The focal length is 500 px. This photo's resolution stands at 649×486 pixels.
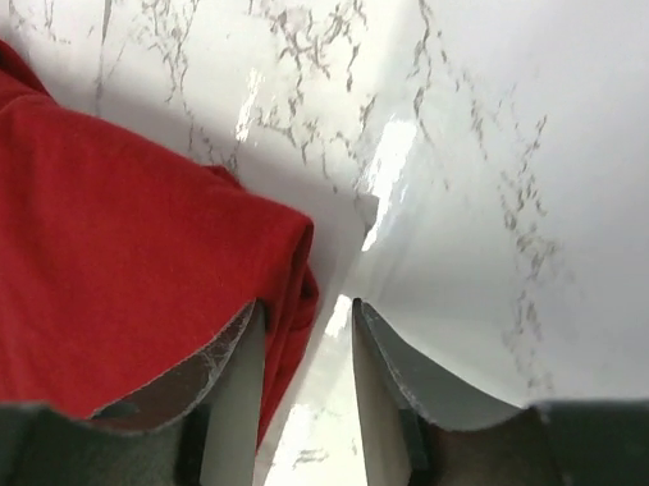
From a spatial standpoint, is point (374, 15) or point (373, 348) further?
point (374, 15)

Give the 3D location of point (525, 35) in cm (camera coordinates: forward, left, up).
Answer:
(11.9, -4.8, 4.9)

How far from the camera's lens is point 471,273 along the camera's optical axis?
0.452ft

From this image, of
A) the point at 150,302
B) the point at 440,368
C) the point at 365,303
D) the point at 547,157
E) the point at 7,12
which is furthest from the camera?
the point at 7,12

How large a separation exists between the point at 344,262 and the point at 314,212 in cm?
1.9

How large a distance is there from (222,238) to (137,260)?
4.0 centimetres

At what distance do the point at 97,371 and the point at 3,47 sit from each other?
0.15 meters

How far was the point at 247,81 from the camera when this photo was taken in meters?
0.16

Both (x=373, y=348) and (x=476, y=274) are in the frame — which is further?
(x=476, y=274)

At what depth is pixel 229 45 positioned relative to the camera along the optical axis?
0.534ft

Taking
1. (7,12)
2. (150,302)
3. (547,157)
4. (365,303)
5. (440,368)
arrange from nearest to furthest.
(440,368)
(547,157)
(365,303)
(150,302)
(7,12)

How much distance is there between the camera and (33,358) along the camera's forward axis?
0.688 ft

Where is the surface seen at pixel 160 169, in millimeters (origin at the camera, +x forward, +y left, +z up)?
(161, 53, 24)

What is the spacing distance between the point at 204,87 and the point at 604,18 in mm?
120

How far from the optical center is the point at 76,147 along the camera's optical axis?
0.569ft

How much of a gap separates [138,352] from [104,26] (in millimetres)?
125

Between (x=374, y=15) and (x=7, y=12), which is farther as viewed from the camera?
(x=7, y=12)

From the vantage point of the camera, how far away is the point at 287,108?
157 mm

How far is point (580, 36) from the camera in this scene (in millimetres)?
113

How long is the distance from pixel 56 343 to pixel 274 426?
0.312 ft

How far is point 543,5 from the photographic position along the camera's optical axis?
0.12 meters

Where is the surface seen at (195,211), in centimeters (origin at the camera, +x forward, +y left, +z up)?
(15.2, 4.0, 1.0)

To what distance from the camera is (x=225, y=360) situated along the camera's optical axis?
99 millimetres
